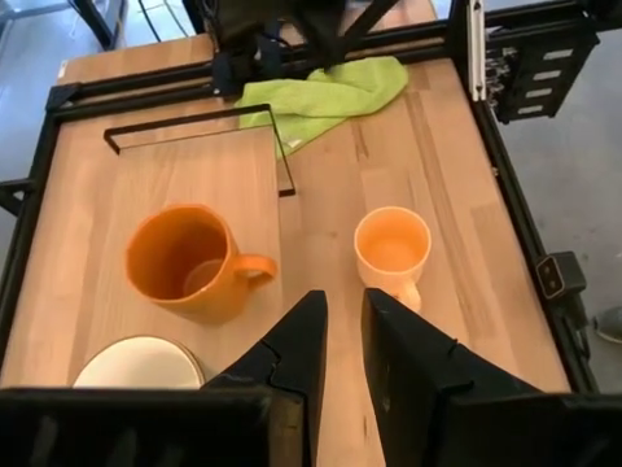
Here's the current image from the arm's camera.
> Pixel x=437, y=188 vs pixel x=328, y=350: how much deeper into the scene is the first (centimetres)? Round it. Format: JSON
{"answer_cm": 9}
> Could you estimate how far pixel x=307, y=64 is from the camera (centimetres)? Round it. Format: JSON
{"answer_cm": 74}
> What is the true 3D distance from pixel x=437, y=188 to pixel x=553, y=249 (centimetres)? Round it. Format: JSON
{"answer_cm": 106}
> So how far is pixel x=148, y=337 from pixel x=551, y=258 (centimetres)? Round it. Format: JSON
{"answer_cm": 45}
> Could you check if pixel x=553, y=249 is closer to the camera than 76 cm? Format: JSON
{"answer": false}
